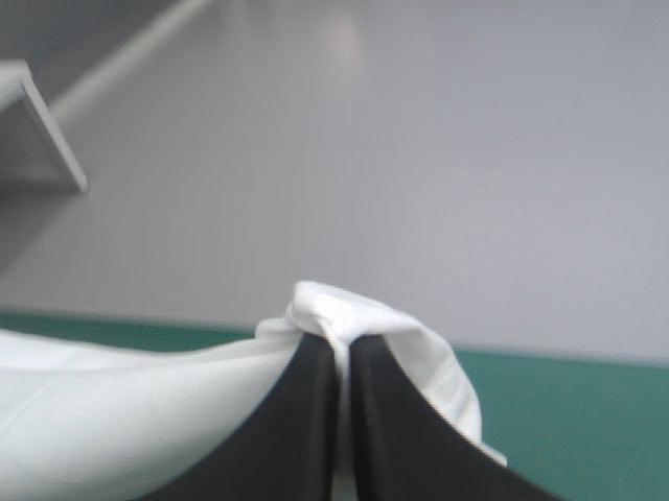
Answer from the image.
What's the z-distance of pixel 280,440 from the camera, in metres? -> Approximately 0.074 metres.
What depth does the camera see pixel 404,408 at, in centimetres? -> It's 8.3 centimetres away.
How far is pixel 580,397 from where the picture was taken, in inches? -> Approximately 18.7 inches.
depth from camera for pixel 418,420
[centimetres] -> Its depth is about 7.9 centimetres.
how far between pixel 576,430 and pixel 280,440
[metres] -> Best guess: 0.460 metres.
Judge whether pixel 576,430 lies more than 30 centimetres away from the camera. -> Yes
